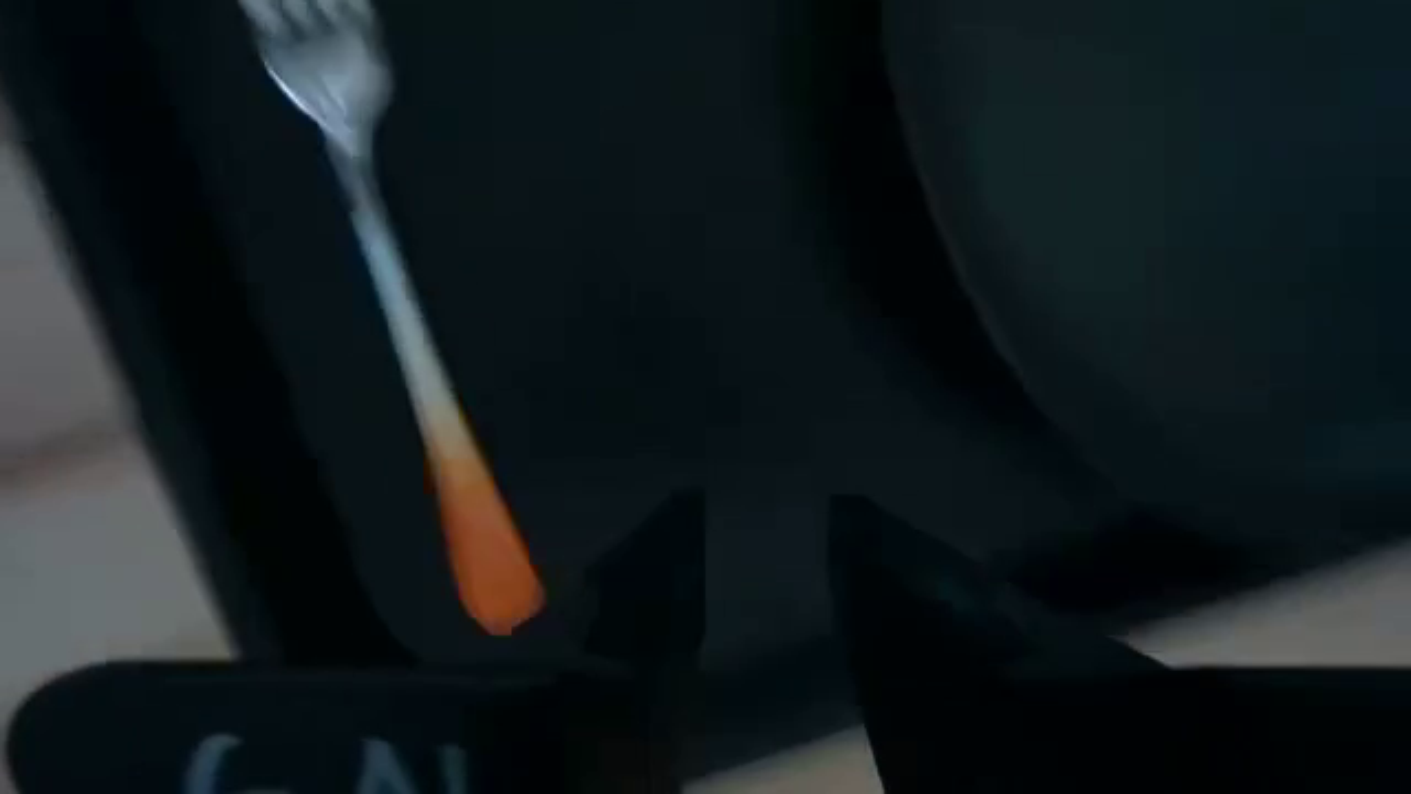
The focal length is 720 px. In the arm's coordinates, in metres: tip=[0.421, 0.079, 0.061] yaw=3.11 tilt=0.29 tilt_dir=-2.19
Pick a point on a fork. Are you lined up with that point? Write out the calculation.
Fork: at (316, 34)
Going straight down, the gripper lands at: (711, 455)
Offset right in the image: about -0.081 m
Offset up in the image: about 0.089 m
Image right, in the arm's axes = (cos(yaw), sin(yaw)) = (cos(3.11), sin(3.11)) = (-1.000, 0.032)
Image up, in the arm's axes = (-sin(yaw), cos(yaw)) = (-0.032, -1.000)
Move = offset right * image right + offset up * image up = -0.081 * (-1.000, 0.032) + 0.089 * (-0.032, -1.000) = (0.078, -0.092) m
Goal = tip + move = (0.421, 0.079) + (0.078, -0.092) = (0.499, -0.013) m
Length of the move = sqrt(0.078^2 + (-0.092)^2) = 0.121 m
Lined up (within 0.02 m)? 0.121 >= 0.02, so no
